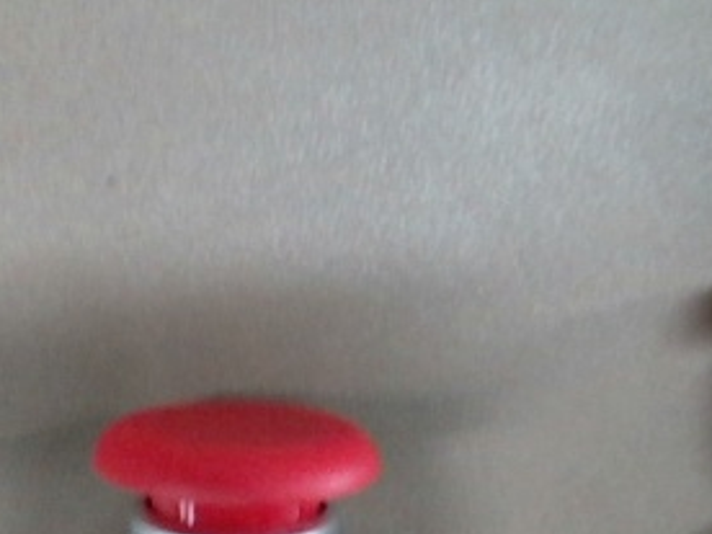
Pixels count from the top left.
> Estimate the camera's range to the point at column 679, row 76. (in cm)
15.5
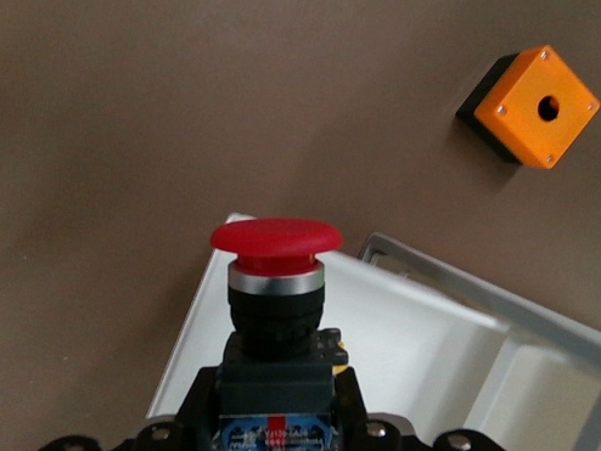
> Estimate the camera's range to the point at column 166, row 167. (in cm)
40.1
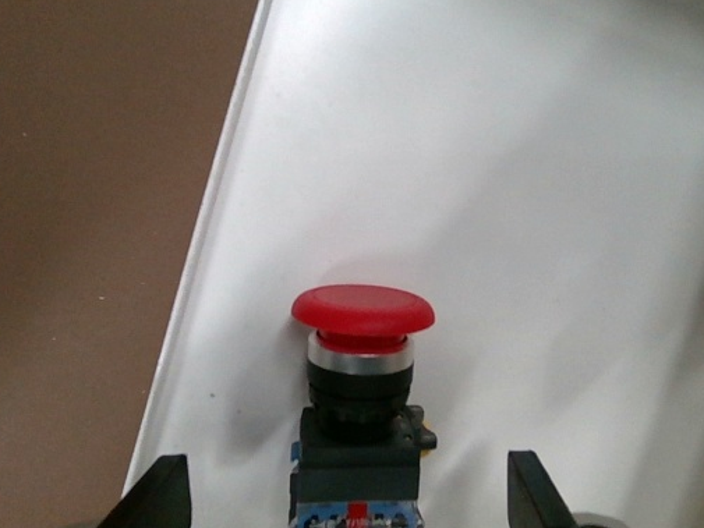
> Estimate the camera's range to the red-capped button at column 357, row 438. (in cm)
14.0
